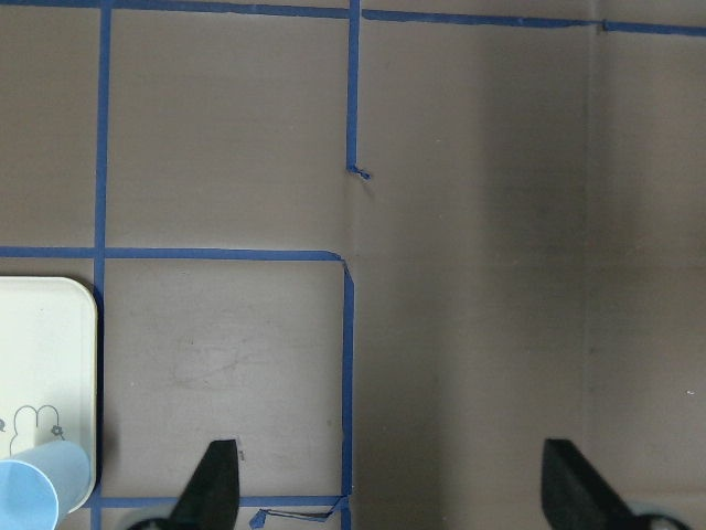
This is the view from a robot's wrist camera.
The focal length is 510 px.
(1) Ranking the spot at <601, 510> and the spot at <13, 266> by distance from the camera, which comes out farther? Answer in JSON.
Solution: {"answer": "spot at <13, 266>"}
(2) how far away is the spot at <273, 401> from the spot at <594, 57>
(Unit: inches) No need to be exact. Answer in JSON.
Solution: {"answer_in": 19}
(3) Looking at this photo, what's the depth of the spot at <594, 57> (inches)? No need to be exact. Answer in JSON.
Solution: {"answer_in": 20}
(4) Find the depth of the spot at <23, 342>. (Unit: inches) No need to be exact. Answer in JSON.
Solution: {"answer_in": 19}
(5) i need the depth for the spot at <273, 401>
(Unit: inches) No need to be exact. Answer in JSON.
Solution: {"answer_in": 20}
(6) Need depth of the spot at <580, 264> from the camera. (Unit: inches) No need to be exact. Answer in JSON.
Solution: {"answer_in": 20}
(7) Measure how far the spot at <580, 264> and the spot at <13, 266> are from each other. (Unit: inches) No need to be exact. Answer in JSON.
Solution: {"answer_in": 22}
